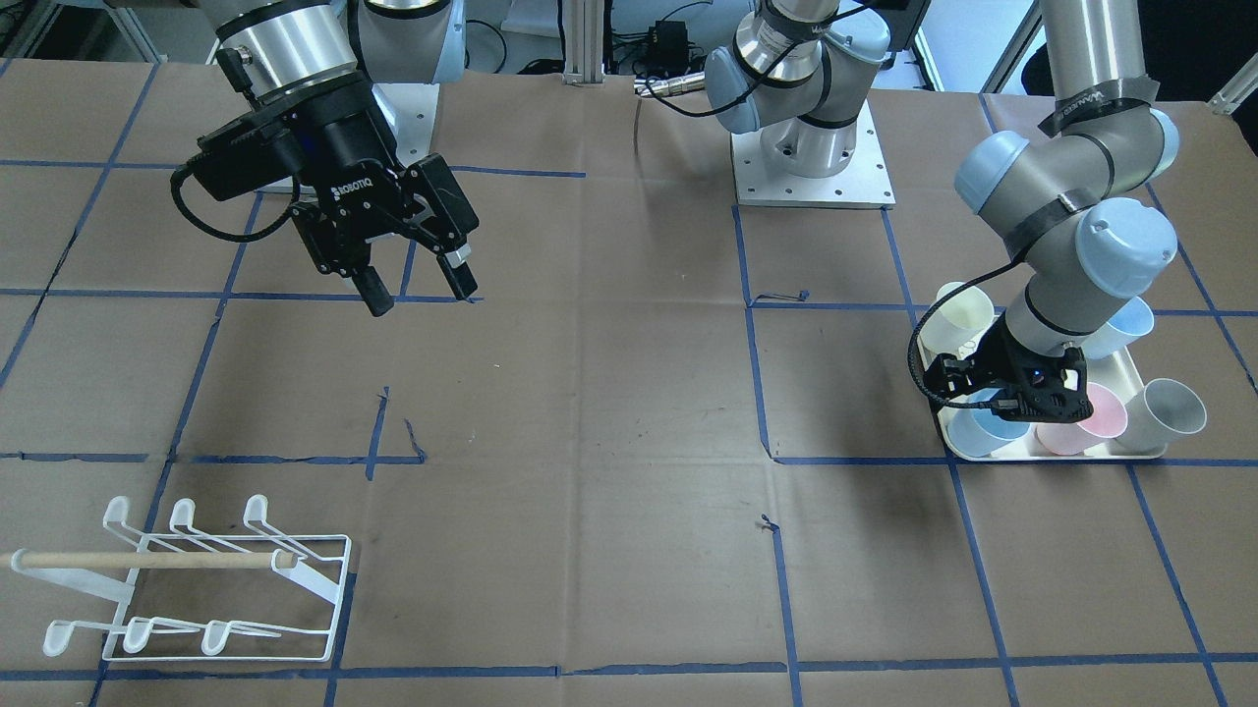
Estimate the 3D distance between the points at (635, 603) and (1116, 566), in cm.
58.2
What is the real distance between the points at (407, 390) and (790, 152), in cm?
68.8
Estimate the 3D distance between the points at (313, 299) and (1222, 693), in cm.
119.9
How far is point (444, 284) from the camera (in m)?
0.979
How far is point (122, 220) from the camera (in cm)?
100.1
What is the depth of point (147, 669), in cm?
71.6
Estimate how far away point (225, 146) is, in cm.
41.1
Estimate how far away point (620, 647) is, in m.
0.747
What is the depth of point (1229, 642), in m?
0.778
